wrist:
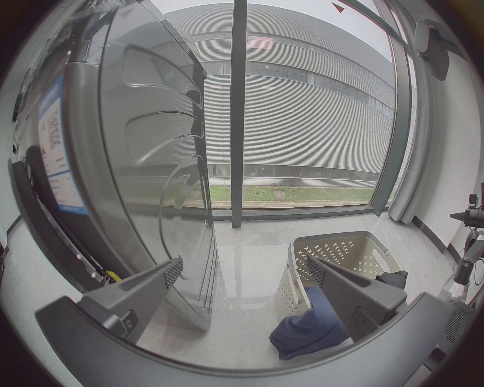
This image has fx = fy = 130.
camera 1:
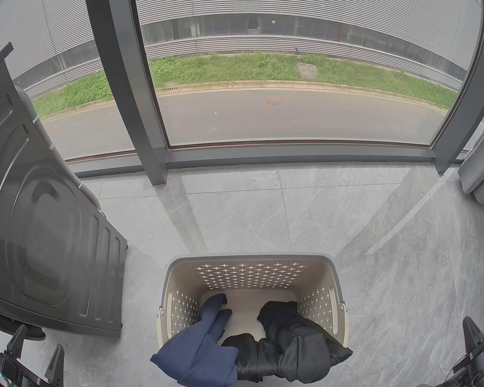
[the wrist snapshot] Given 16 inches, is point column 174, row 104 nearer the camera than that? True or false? True
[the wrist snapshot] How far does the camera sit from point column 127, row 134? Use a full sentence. The distance from the camera to point column 127, row 134 is 3.7 inches.
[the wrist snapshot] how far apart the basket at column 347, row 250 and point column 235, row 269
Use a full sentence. The actual distance between the basket at column 347, row 250 and point column 235, row 269 is close to 21.3 inches.
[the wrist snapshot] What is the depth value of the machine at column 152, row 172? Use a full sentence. Along the camera's viewing axis, the machine at column 152, row 172 is 5.6 inches out.
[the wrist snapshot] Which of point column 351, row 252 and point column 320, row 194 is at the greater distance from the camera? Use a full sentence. Between point column 351, row 252 and point column 320, row 194, the greater distance from the camera belongs to point column 320, row 194.
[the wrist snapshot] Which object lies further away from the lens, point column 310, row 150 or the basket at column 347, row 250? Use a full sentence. For point column 310, row 150 versus the basket at column 347, row 250, the deeper object is point column 310, row 150.
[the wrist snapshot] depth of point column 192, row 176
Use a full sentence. The depth of point column 192, row 176 is 11.6 inches.
